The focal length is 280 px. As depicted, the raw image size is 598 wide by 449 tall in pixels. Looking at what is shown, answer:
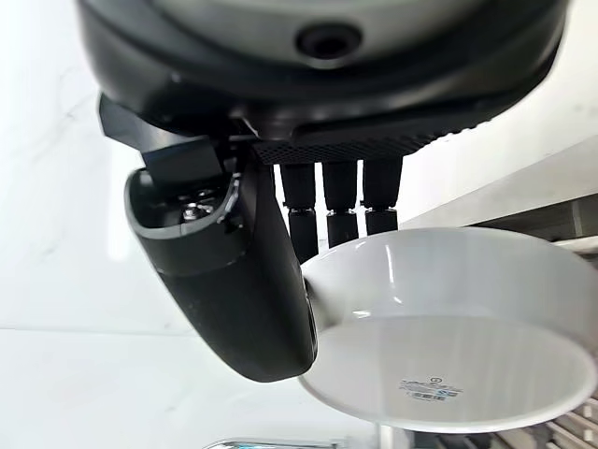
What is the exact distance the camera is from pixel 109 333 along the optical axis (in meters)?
0.459

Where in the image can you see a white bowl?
[448,337]

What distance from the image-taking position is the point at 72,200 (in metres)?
0.477

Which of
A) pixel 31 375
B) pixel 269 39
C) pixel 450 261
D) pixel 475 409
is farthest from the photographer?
pixel 31 375

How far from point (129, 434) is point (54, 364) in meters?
0.164

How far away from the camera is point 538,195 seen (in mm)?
172

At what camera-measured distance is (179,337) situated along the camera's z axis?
1.562 feet

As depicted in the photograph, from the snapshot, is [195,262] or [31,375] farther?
[31,375]

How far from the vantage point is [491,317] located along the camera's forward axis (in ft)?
0.339

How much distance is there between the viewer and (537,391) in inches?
5.41

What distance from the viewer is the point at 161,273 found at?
0.208ft

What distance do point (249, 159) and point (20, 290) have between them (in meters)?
0.605

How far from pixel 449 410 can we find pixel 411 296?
10.9 cm

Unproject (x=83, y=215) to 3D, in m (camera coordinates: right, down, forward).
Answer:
(-0.361, -0.029, 0.475)

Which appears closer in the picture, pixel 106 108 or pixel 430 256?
pixel 106 108

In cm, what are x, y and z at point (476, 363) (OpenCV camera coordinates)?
(8.2, 6.0, 13.0)

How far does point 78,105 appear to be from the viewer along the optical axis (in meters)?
0.494
